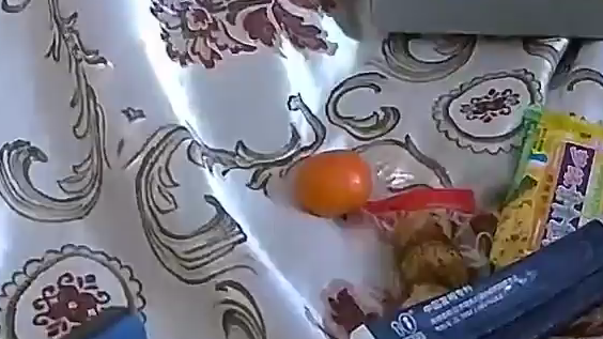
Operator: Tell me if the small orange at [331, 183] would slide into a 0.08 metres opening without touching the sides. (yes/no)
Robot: Yes
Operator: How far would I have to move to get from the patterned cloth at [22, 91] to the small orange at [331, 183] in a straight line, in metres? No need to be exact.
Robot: 0.18
